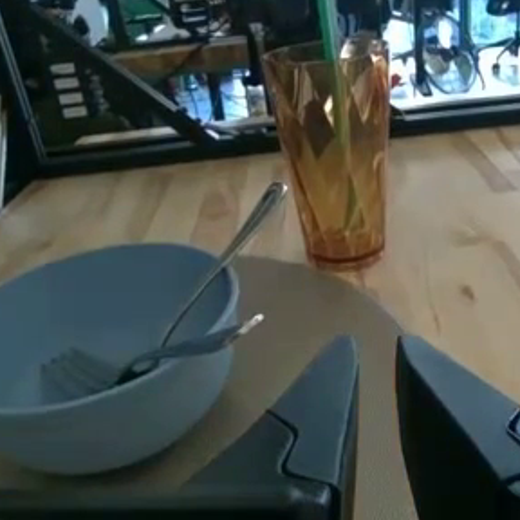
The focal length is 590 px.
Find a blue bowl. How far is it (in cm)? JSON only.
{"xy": [94, 304], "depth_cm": 35.5}
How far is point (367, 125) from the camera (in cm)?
39.9
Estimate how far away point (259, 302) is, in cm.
42.1
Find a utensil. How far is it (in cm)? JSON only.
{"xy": [74, 376], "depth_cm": 33.9}
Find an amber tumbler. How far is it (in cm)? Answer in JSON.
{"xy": [336, 156], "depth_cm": 40.3}
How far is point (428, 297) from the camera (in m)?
0.407
